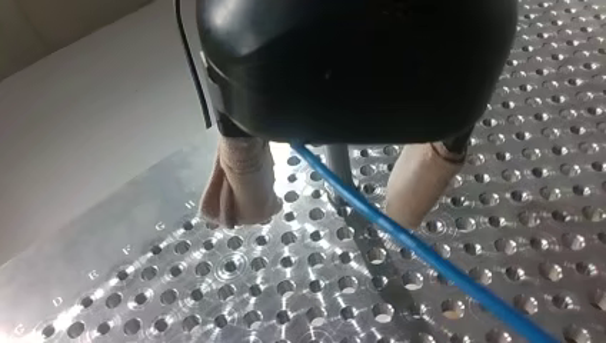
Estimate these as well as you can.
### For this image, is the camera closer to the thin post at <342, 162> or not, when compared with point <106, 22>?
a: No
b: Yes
b

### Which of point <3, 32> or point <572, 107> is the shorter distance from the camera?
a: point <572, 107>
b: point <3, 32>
a

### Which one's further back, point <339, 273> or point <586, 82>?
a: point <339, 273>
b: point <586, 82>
b

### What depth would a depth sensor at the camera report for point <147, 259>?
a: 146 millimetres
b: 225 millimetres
b

